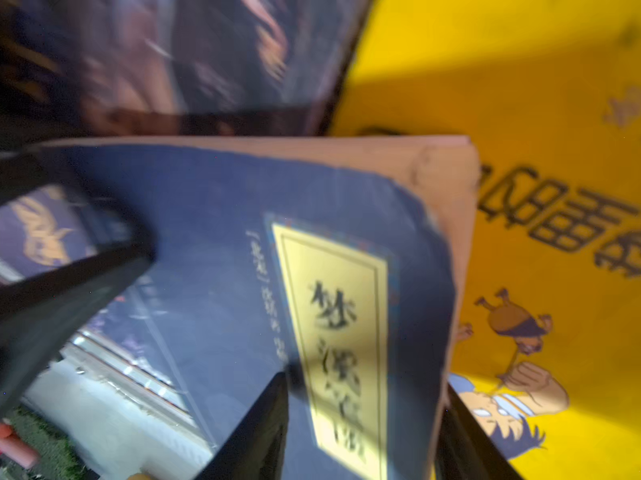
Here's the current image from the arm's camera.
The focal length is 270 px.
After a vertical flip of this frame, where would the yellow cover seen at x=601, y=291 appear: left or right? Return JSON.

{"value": "right"}

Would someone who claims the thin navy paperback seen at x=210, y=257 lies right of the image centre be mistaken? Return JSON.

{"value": "yes"}

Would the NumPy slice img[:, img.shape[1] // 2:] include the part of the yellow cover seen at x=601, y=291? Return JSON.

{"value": "yes"}

